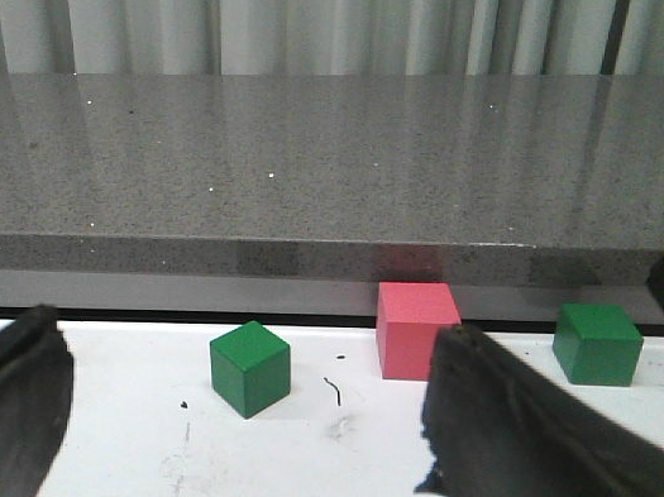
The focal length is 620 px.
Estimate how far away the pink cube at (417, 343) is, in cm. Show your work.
Physical size ≈ 8.1 cm
Endpoints: (416, 378), (419, 283)
Size in the image = √((419 − 416)² + (378 − 283)²) = 95 px
Depth = focal length × physical size / size in the image = 620 × 8.1 / 95 = 52.9 cm
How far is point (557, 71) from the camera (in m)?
1.132
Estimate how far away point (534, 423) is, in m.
0.080
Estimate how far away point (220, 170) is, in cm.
71.8
